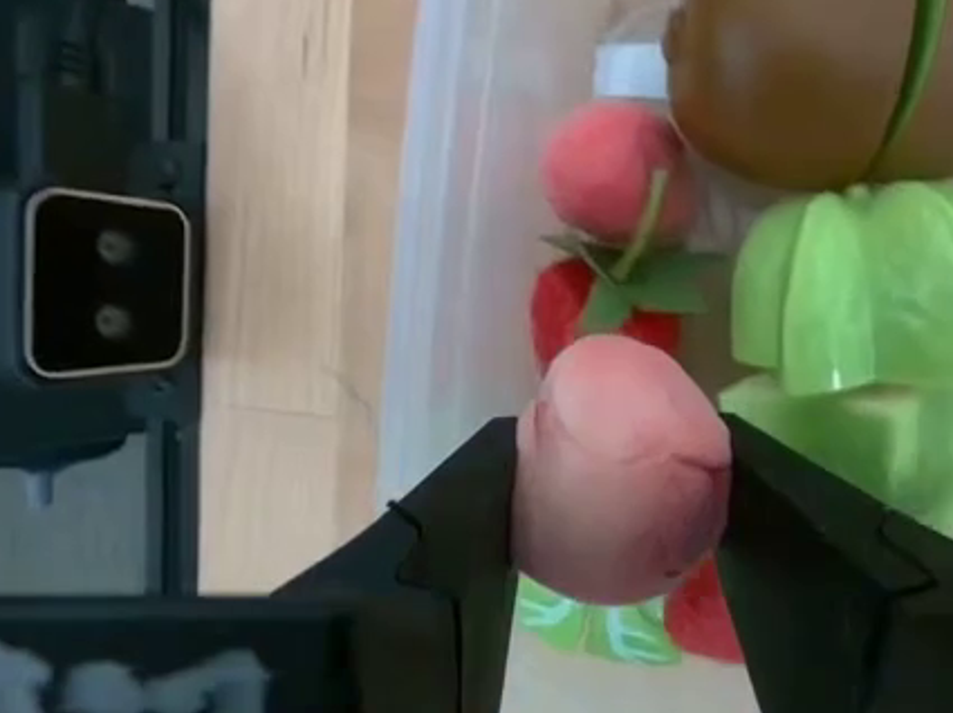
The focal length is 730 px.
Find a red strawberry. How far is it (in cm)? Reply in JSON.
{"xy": [696, 610], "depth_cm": 12.2}
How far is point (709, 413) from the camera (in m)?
0.095
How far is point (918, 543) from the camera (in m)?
0.066
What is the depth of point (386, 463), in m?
0.191
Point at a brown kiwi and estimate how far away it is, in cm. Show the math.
Pixel: (790, 25)
Edge pixels: (664, 52), (907, 52)
Apparent span = 907 − 664 = 243 px
Physical span ≈ 4.0 cm
Depth = focal length × physical span / apparent span = 730 × 4.0 / 243 = 12.0 cm
